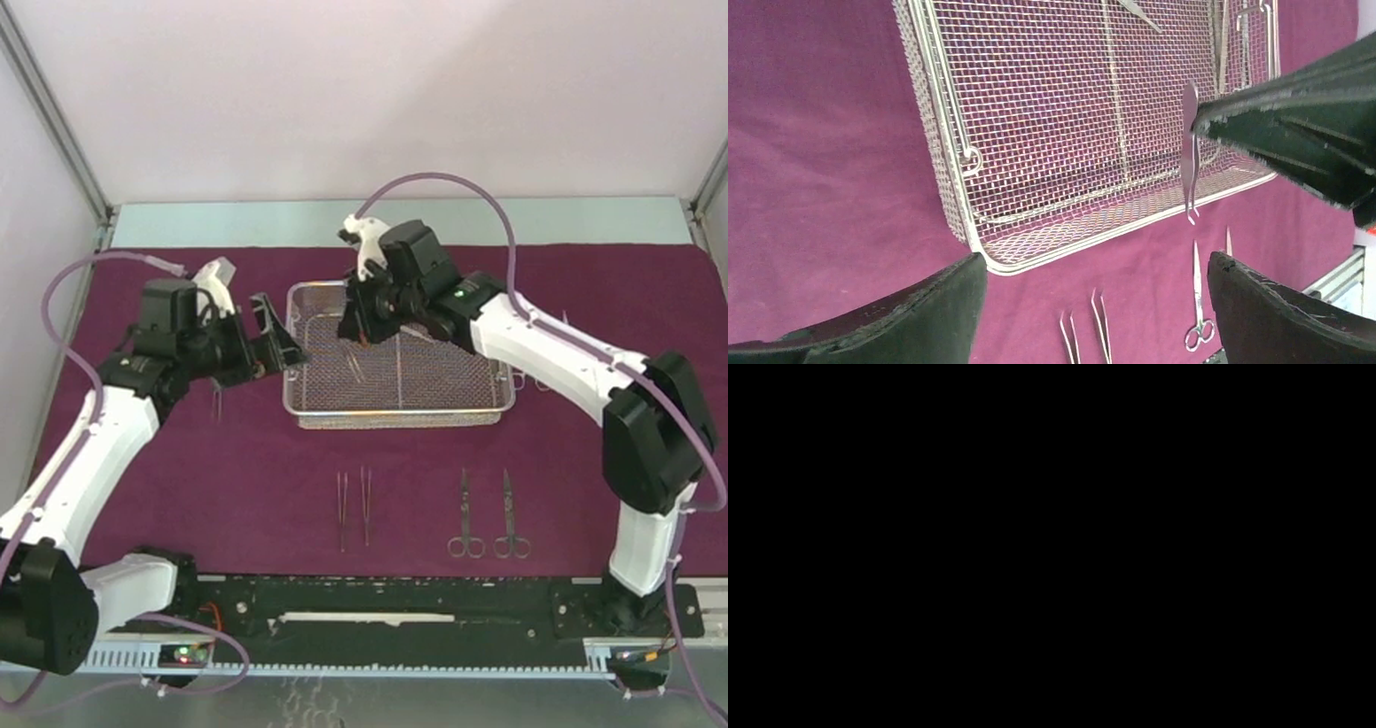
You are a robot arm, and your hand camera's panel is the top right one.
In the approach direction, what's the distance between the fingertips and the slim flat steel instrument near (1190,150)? 6.7 cm
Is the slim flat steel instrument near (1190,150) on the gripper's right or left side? right
